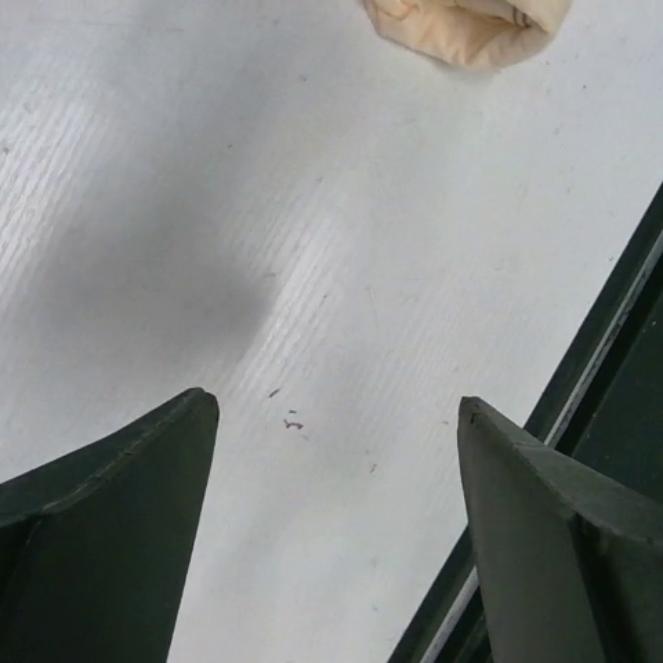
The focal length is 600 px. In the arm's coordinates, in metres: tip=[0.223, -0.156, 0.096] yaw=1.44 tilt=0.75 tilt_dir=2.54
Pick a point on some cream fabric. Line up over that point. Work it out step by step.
Cream fabric: at (477, 33)
Where the gripper would land: (253, 333)
Offset right in the picture ≈ 0.085 m
Offset up in the picture ≈ 0.111 m
Picture right, in the arm's axes = (cos(yaw), sin(yaw)) = (cos(1.44), sin(1.44)) = (0.130, 0.991)
Picture up, in the arm's axes = (-sin(yaw), cos(yaw)) = (-0.991, 0.130)
Move = offset right × picture right + offset up × picture up = 0.085 × (0.130, 0.991) + 0.111 × (-0.991, 0.130) = (-0.099, 0.099) m
New position = tip + move = (0.223, -0.156) + (-0.099, 0.099) = (0.124, -0.057) m
Length of the move = √((-0.099)² + 0.099²) = 0.140 m
Lined up already (within 0.02 m)? 0.140 ≥ 0.02, so no
